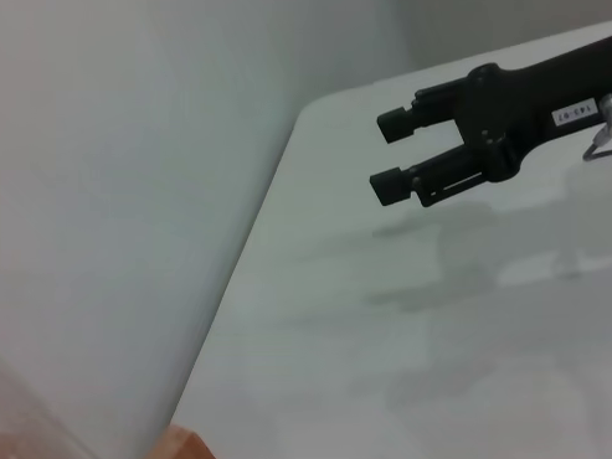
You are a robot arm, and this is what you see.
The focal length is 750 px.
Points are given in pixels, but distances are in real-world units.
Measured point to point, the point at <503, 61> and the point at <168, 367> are 15.3 inches apart.
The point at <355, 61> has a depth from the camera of 34.7 inches.
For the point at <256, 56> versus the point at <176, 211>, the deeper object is the point at <256, 56>.
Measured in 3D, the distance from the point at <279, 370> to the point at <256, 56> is 11.9 inches.
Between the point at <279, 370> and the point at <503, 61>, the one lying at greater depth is the point at <503, 61>.
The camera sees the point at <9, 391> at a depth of 15.3 inches.
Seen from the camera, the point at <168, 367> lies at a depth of 20.1 inches.
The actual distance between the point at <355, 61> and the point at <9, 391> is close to 23.7 inches.
